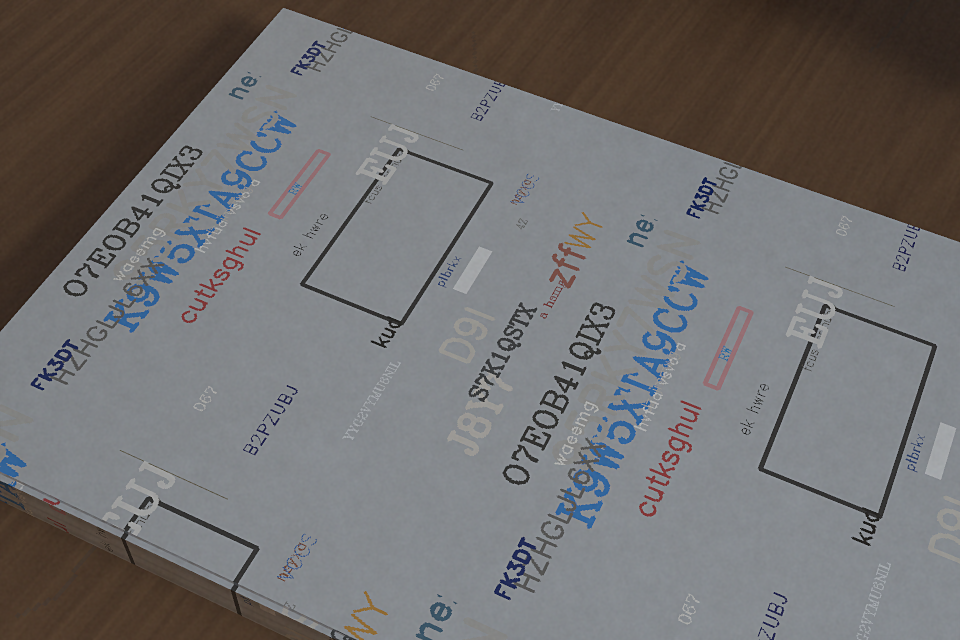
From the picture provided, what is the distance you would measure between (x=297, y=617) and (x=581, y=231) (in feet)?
0.299

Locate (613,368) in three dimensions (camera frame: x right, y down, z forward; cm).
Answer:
(2.3, 0.8, 22.8)

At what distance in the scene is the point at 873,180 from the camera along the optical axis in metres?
0.270

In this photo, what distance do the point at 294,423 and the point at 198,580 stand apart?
3.0cm

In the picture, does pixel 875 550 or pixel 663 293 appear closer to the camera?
pixel 875 550

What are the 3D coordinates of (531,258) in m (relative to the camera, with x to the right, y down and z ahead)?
(0.010, -0.011, 0.242)

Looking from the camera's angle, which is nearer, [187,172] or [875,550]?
[875,550]

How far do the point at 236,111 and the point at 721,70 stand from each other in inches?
4.20

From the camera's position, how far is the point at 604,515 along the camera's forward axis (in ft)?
0.690

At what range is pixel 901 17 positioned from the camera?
0.302 metres

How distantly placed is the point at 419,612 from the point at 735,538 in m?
0.052

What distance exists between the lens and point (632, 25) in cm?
29.7

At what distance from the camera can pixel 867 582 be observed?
0.205 m

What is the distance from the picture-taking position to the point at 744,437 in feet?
0.722

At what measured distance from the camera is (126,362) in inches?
8.89

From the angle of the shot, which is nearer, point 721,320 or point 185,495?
point 185,495

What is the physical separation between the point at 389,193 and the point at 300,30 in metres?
0.051

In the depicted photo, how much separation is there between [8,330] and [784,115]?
16.4cm

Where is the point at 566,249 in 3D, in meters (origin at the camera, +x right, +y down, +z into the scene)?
(0.016, -0.013, 0.244)

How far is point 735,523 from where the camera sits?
0.210 meters

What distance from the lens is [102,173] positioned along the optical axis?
26.6cm
